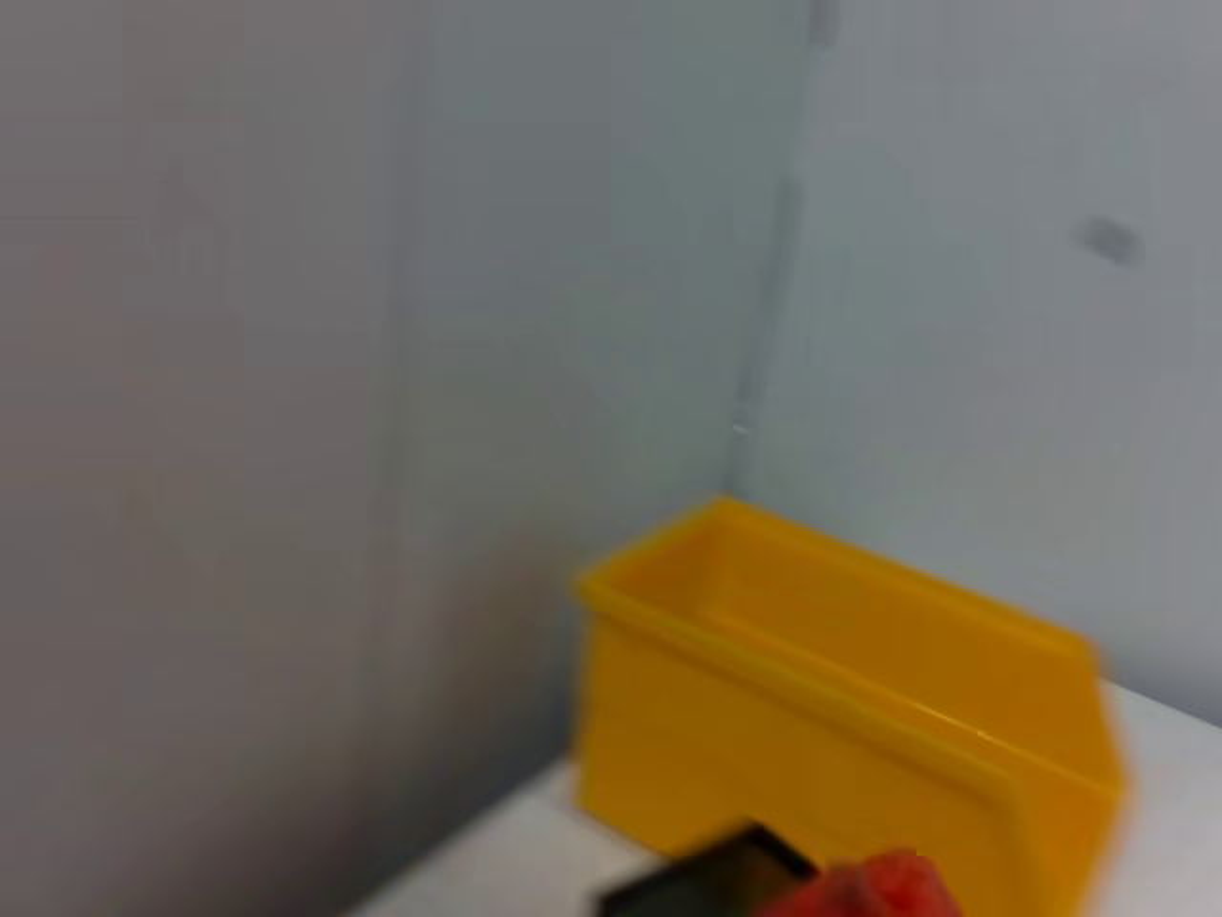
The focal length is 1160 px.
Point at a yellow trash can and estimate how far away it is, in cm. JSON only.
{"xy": [841, 725], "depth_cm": 42.9}
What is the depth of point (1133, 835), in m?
0.583
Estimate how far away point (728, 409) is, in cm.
79.2
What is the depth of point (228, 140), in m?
0.354
